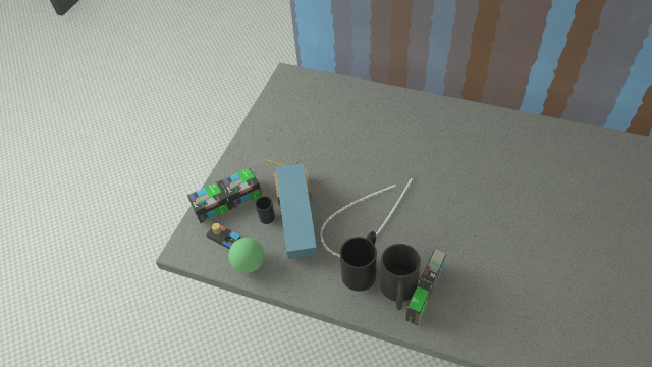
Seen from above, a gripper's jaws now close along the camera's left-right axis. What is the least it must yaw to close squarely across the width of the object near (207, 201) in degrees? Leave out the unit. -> 65
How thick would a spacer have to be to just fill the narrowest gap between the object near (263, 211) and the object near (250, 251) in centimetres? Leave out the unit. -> 6.1
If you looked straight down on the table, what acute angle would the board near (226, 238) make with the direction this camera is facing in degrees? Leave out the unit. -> 55
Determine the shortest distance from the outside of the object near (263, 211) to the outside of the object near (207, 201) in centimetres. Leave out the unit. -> 4.1
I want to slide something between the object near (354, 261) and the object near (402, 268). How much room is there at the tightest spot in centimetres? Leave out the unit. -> 0.9
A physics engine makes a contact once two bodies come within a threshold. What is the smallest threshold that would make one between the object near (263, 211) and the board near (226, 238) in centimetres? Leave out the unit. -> 5.2
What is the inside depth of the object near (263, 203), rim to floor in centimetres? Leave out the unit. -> 4.8
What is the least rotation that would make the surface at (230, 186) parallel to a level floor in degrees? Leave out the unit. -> 0
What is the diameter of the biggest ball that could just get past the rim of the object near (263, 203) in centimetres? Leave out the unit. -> 3.2
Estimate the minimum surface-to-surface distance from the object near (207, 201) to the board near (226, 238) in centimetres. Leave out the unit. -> 2.3
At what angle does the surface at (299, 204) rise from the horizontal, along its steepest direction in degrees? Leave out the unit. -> 14
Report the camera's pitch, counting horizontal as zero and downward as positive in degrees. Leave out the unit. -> 52
